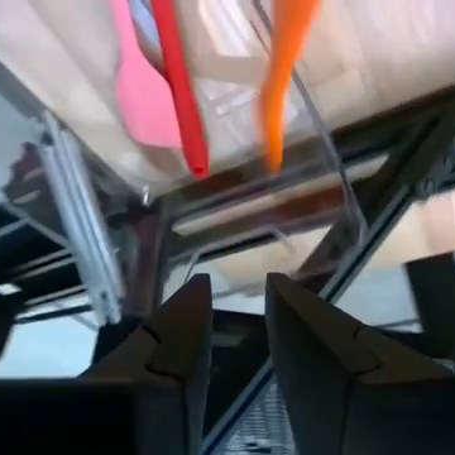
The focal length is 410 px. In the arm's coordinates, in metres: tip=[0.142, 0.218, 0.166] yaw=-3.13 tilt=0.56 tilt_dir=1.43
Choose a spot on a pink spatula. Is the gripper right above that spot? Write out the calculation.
Pink spatula: pixel (135, 94)
Where the gripper would land: (258, 4)
Gap right in the picture ≈ -0.070 m
Gap up in the picture ≈ -0.053 m
Picture right, in the arm's axes = (cos(yaw), sin(yaw)) = (cos(-3.13), sin(-3.13)) = (-1.000, -0.012)
Picture up, in the arm's axes = (-sin(yaw), cos(yaw)) = (0.012, -1.000)
Move = gap right × picture right + gap up × picture up = -0.070 × (-1.000, -0.012) + (-0.053) × (0.012, -1.000) = (0.069, 0.054) m
Goal = tip + move = (0.142, 0.218) + (0.069, 0.054) = (0.211, 0.272) m
Length of the move = √(0.069² + 0.054²) = 0.088 m
Lined up (within 0.02 m)? 0.088 ≥ 0.02, so no
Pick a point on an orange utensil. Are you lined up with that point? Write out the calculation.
Orange utensil: pixel (286, 57)
Where the gripper would land: (258, 4)
Gap right in the picture ≈ 0.019 m
Gap up in the picture ≈ -0.028 m
Picture right, in the arm's axes = (cos(yaw), sin(yaw)) = (cos(-3.13), sin(-3.13)) = (-1.000, -0.012)
Picture up, in the arm's axes = (-sin(yaw), cos(yaw)) = (0.012, -1.000)
Move = gap right × picture right + gap up × picture up = 0.019 × (-1.000, -0.012) + (-0.028) × (0.012, -1.000) = (-0.019, 0.028) m
Goal = tip + move = (0.142, 0.218) + (-0.019, 0.028) = (0.123, 0.246) m
Length of the move = √((-0.019)² + 0.028²) = 0.034 m
Lined up (within 0.02 m)? 0.034 ≥ 0.02, so no
